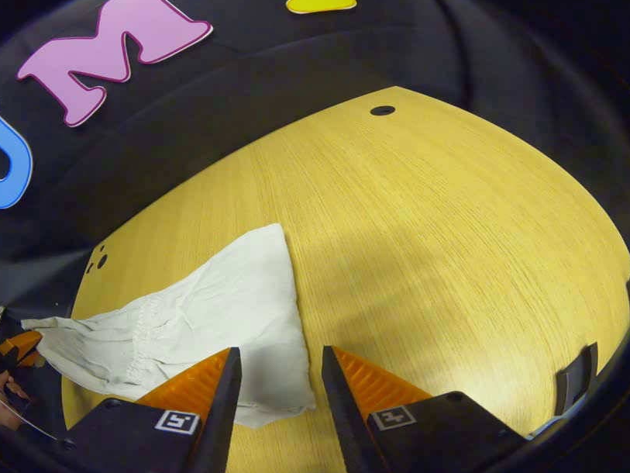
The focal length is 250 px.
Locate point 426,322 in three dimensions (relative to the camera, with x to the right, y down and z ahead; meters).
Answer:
(0.105, 0.086, 0.199)

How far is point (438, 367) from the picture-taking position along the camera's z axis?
0.17 meters

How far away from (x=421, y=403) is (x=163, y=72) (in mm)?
602

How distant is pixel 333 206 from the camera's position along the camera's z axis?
1.131ft

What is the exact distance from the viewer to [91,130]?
32.4 cm

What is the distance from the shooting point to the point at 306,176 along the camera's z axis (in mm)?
420

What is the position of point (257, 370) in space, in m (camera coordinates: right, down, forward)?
(-0.049, 0.142, 0.197)

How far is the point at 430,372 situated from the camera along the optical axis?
0.546ft

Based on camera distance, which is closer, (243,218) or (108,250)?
(243,218)

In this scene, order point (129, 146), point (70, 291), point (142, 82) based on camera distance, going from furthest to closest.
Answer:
point (70, 291) > point (129, 146) > point (142, 82)

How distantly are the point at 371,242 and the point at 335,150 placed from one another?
0.25m

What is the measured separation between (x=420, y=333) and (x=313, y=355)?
103mm

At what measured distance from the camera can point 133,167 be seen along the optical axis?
480 millimetres

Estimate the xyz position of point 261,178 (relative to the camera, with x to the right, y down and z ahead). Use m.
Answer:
(-0.103, -0.130, 0.471)

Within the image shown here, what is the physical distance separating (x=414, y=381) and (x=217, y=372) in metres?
0.16

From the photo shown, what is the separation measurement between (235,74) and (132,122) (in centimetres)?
25.1

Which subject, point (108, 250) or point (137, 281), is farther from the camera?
point (108, 250)

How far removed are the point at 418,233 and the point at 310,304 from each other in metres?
0.15

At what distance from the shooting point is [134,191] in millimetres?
541

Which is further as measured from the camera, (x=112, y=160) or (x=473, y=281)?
(x=112, y=160)

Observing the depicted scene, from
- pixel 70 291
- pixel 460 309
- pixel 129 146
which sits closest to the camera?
pixel 460 309

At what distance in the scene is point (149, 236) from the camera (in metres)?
0.52

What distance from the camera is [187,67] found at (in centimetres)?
33.2
